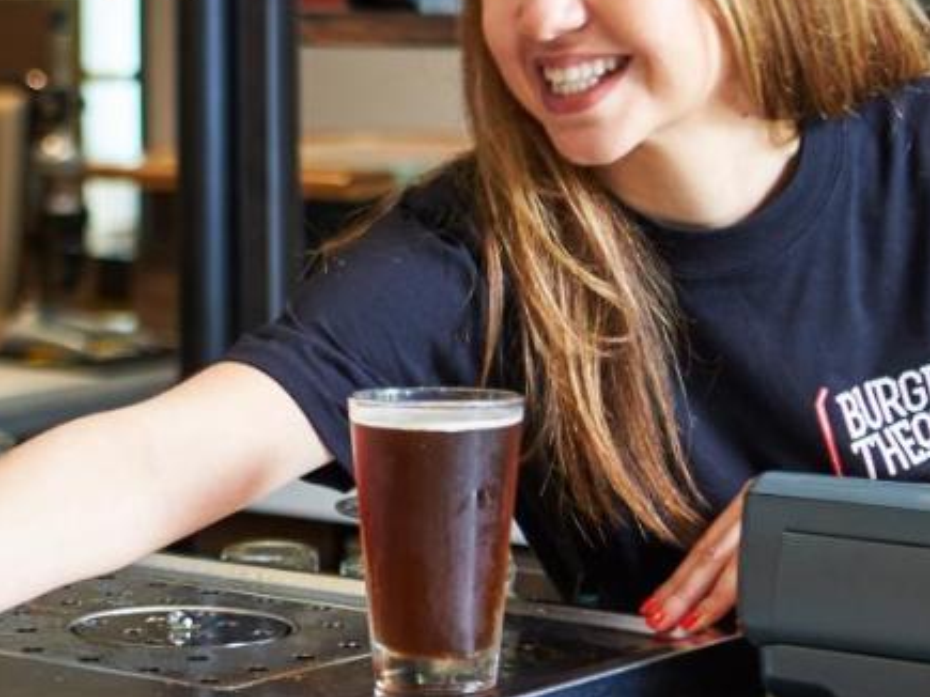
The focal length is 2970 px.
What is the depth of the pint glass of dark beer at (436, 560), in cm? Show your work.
Opposite edges: (436, 388), (436, 694)
True size ≈ 13.0 cm
Size in the image = 694 − 388 = 306 px
Depth = focal length × true size ÷ size in the image = 2970 × 13.0 ÷ 306 = 126.2 cm
